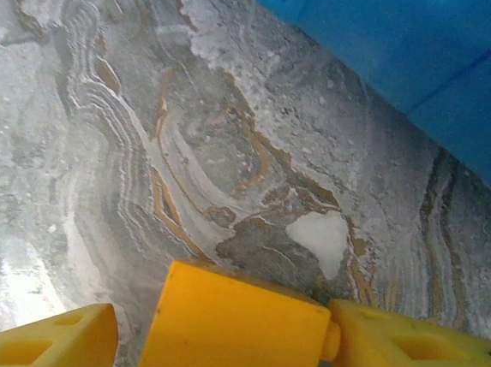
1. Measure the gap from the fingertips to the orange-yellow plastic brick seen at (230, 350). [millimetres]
The separation between the fingertips and the orange-yellow plastic brick seen at (230, 350) measures 18 mm.
